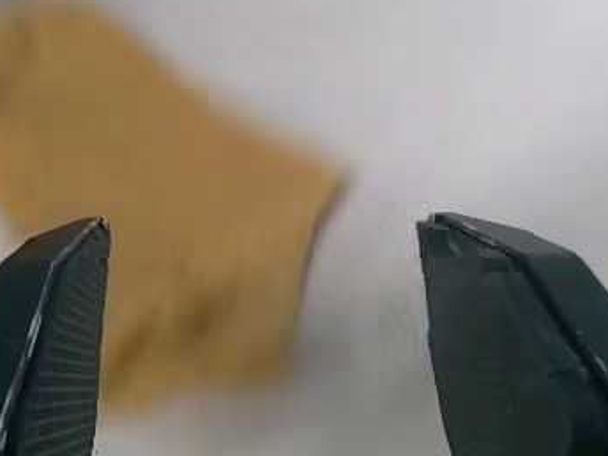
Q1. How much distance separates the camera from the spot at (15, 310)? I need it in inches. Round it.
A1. 3in from the camera.

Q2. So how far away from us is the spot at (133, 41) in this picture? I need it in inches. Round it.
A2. It's about 10in away.

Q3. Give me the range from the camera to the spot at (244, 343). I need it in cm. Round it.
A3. That's 18cm.

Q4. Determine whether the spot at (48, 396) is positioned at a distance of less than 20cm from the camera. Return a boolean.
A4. True

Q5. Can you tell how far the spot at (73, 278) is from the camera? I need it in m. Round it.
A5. Its depth is about 0.08m.

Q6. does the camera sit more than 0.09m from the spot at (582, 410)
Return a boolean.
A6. False

